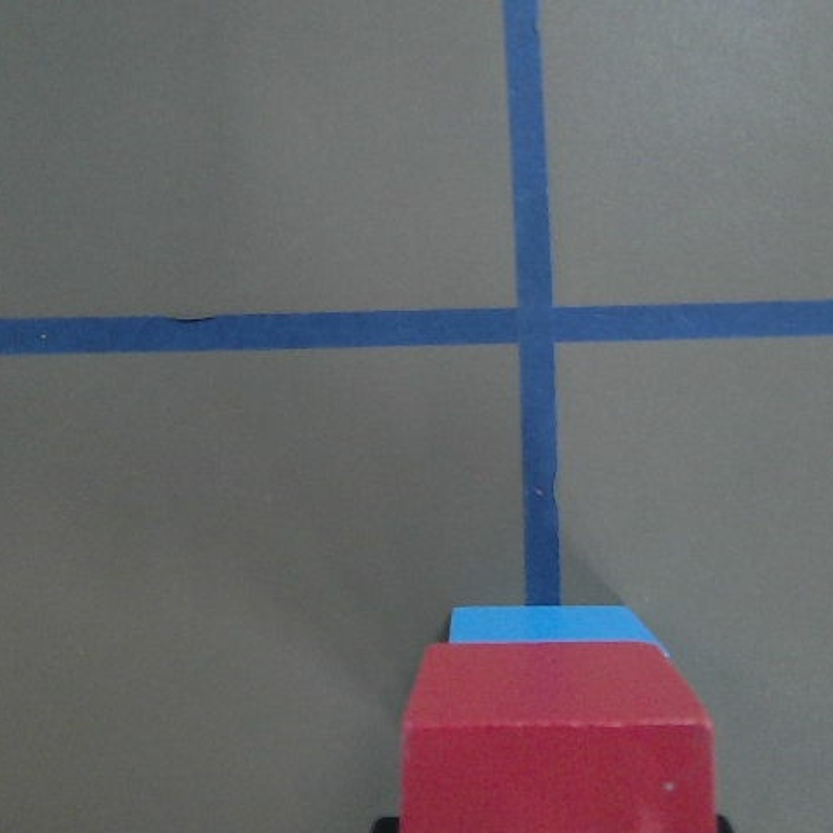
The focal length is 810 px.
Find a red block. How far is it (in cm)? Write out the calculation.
Position in the image: (530, 736)
Edges: (405, 737), (712, 737)
Apparent size = 712 - 405 = 307 px
Actual size ≈ 5.5 cm
Distance = focal length · actual size / apparent size = 810 · 5.5 / 307 = 14.5 cm
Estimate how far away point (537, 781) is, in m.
0.142
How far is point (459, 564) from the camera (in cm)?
22.7
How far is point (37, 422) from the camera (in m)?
0.225
